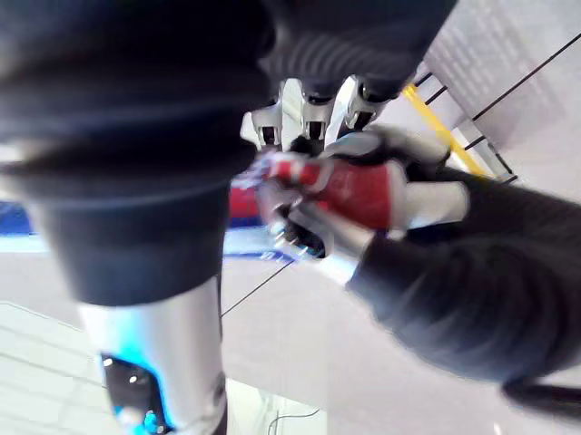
**Question:** Compare the spot at (461, 118) with the spot at (455, 27): which one is closer to the camera?
**Answer:** The spot at (455, 27).

**Question:** Compare the spot at (398, 227) with the spot at (409, 277): which one is closer to the camera?
**Answer:** The spot at (409, 277).

**Question:** Compare the spot at (107, 364) with the spot at (560, 246): which one is closer to the camera?
**Answer:** The spot at (107, 364).

**Question:** Distance between the spot at (560, 246) and the spot at (409, 277) please
In mm, please.
**Answer:** 63 millimetres.

**Question:** How far away from the viewer does the spot at (540, 308) sit? In mm, please.
**Answer:** 79 millimetres.

**Question:** From the spot at (455, 27), how far is the spot at (398, 227)? In mm, please.
**Answer:** 506 millimetres.

